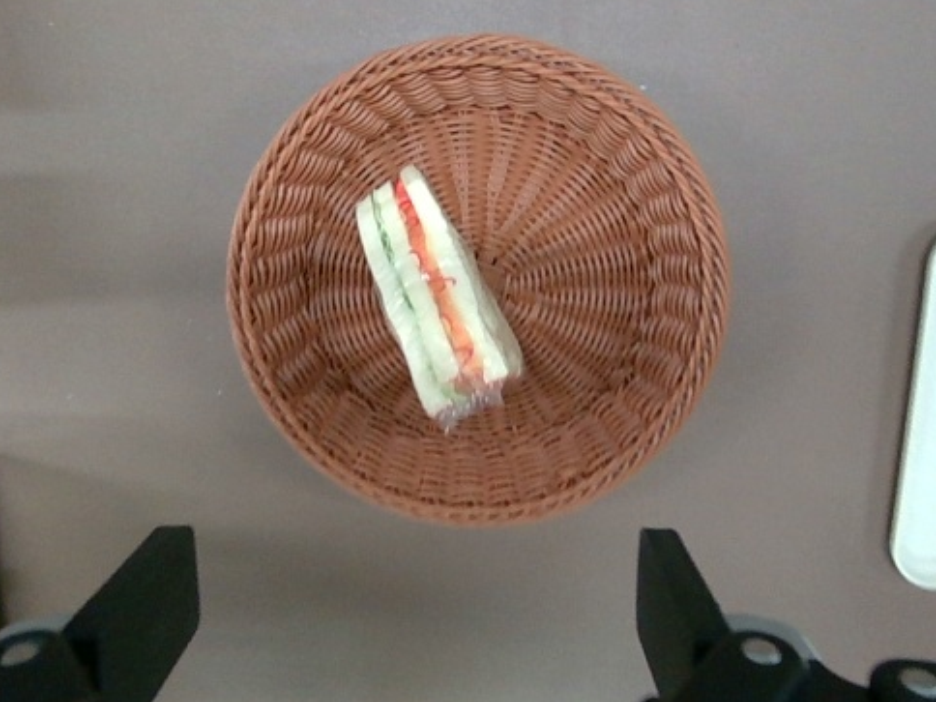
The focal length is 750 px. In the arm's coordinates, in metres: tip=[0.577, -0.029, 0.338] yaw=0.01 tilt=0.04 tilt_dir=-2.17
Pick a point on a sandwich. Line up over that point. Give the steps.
Sandwich: at (438, 300)
Where the gripper would land: (462, 312)
Error right in the picture ≈ -0.013 m
Error up in the picture ≈ 0.005 m
Picture right, in the arm's axes = (cos(yaw), sin(yaw)) = (cos(0.01), sin(0.01)) = (1.000, 0.010)
Picture up, in the arm's axes = (-sin(yaw), cos(yaw)) = (-0.010, 1.000)
Move = error right × picture right + error up × picture up = -0.013 × (1.000, 0.010) + 0.005 × (-0.010, 1.000) = (-0.013, 0.005) m
Goal = tip + move = (0.577, -0.029) + (-0.013, 0.005) = (0.564, -0.024) m
Length of the move = √((-0.013)² + 0.005²) = 0.014 m
Already lined up (within 0.02 m)? 0.014 < 0.02, so yes
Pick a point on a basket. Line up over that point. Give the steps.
Basket: at (629, 387)
Where the gripper would land: (462, 312)
Error right in the picture ≈ 0.102 m
Error up in the picture ≈ -0.068 m
Picture right, in the arm's axes = (cos(yaw), sin(yaw)) = (cos(0.01), sin(0.01)) = (1.000, 0.010)
Picture up, in the arm's axes = (-sin(yaw), cos(yaw)) = (-0.010, 1.000)
Move = error right × picture right + error up × picture up = 0.102 × (1.000, 0.010) + (-0.068) × (-0.010, 1.000) = (0.103, -0.067) m
Goal = tip + move = (0.577, -0.029) + (0.103, -0.067) = (0.680, -0.096) m
Length of the move = √(0.103² + (-0.067)²) = 0.123 m
Already lined up (within 0.02 m)? 0.123 ≥ 0.02, so no
